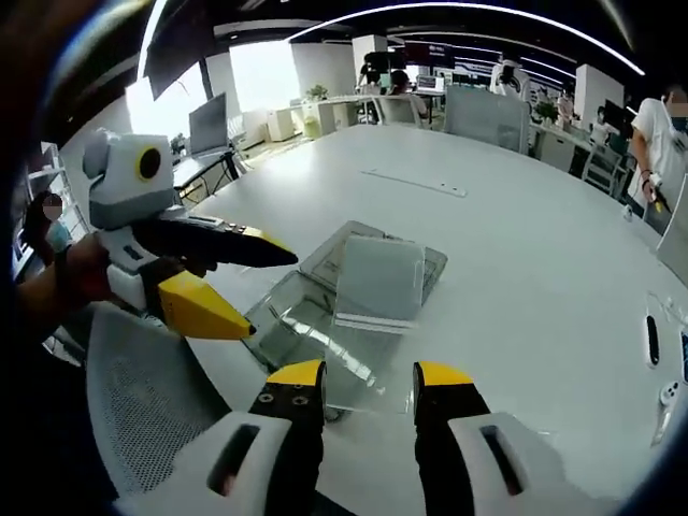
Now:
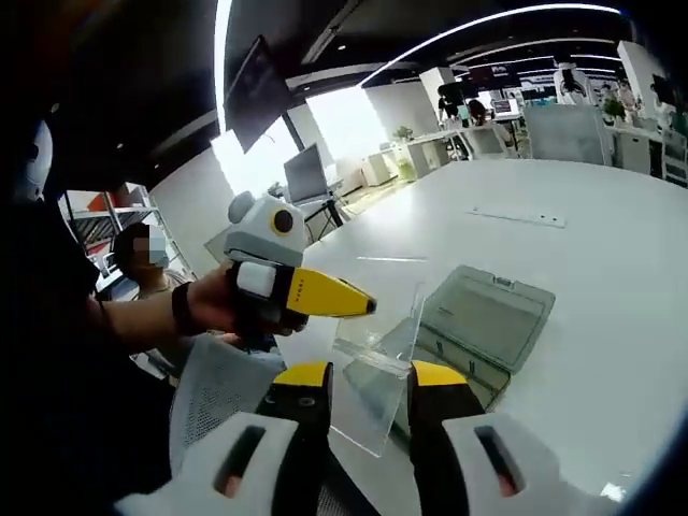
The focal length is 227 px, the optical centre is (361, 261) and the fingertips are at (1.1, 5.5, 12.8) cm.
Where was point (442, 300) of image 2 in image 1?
[328, 254]
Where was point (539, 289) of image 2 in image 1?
[431, 249]
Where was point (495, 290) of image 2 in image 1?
[384, 247]
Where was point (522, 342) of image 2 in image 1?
[414, 298]
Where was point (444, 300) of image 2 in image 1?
[330, 254]
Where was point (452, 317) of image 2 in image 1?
[337, 271]
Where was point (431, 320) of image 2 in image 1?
[318, 274]
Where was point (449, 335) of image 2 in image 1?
[337, 289]
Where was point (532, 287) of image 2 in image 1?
[424, 247]
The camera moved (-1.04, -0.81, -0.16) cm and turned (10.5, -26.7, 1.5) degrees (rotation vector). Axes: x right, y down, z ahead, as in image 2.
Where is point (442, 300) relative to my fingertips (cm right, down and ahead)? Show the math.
Match in image 1: (328, 254)
Lens distortion: small
With the camera's turn undone = (328, 254) rotated by (-10.5, 26.7, -1.5) degrees = (438, 297)
Shift in x = 438 - 442 = -4 px, too small to triangulate
Estimated depth: about 30.8 cm
Right of the camera: about 11.6 cm
Down from the camera: about 5.6 cm
From the fingertips = (right, down, depth) - fingertips = (11.6, 5.6, 30.8) - (1.1, 5.5, 12.8) = (10.5, 0.1, 18.0) cm
Between the fingers? no
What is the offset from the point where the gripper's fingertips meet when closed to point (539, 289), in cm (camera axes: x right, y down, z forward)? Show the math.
Match in image 1: (431, 249)
Lens distortion: too large to triangulate
Estimated depth: about 22.1 cm
Right of the camera: about 22.5 cm
Down from the camera: about 3.6 cm
From the fingertips = (right, down, depth) - fingertips = (22.5, 3.6, 22.1) - (1.1, 5.5, 12.8) = (21.4, -1.9, 9.3) cm
Between the fingers? no
